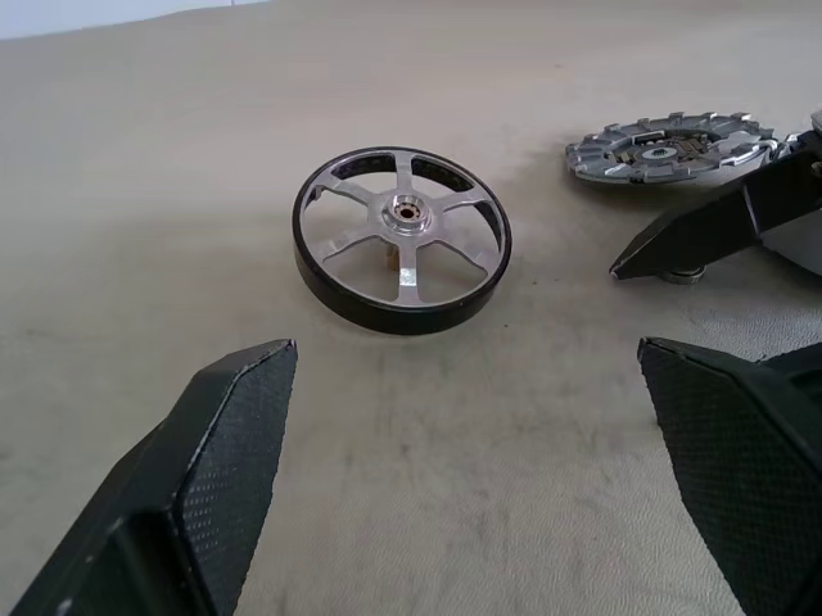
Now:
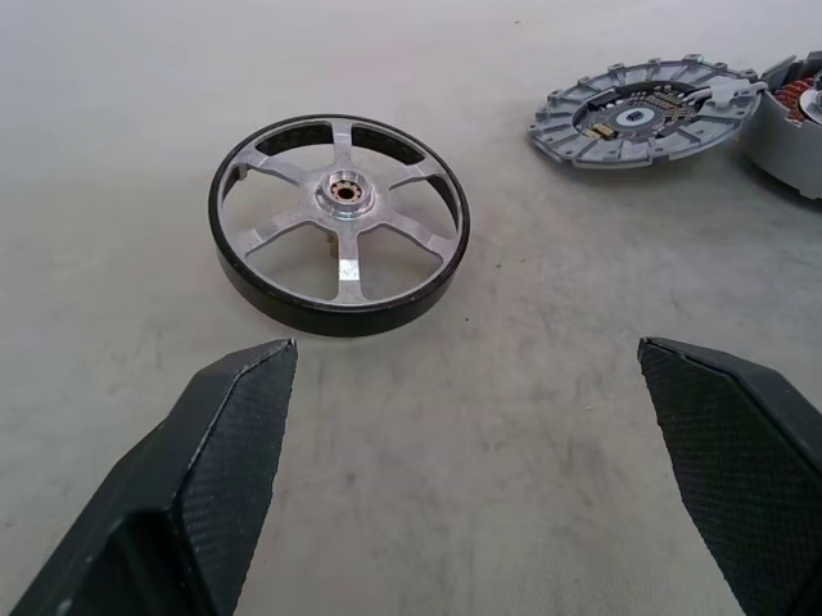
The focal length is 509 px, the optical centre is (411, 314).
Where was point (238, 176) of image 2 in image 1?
[314, 196]
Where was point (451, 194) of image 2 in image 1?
[496, 218]
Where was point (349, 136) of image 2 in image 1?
[410, 166]
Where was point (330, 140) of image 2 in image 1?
[393, 169]
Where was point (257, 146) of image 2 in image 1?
[332, 172]
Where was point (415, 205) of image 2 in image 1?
[465, 226]
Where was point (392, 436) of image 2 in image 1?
[440, 417]
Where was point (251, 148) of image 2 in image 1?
[327, 173]
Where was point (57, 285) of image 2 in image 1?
[158, 282]
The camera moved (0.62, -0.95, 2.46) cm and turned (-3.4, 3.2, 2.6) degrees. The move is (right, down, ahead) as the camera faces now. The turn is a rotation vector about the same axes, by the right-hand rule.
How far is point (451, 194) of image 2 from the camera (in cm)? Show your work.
Match in image 1: (496, 218)
Lens distortion: small
Without the rotation = (496, 218) rotated by (3.4, -3.2, -2.6) degrees = (463, 184)
Shift in x = 463 - 451 = 12 px
Pixels from centre = 463 - 411 = 52 px
Depth = (focal length * move right - pixels from centre * move ahead) / shift = (509 * 0.62 - 52 * 2.46) / 12 = (315.58 - 127.92) / 12 = 187.66 / 12 = 15.6 cm
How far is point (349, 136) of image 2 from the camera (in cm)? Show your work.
Match in image 1: (410, 166)
Lens distortion: small
Without the rotation = (410, 166) rotated by (3.4, -3.2, -2.6) degrees = (374, 133)
Shift in x = 374 - 349 = 25 px
Pixels from centre = 374 - 411 = -37 px
Depth = (focal length * move right - pixels from centre * move ahead) / shift = (509 * 0.62 - (-37) * 2.46) / 25 = (315.58 - (-91.02)) / 25 = 406.6 / 25 = 16.3 cm
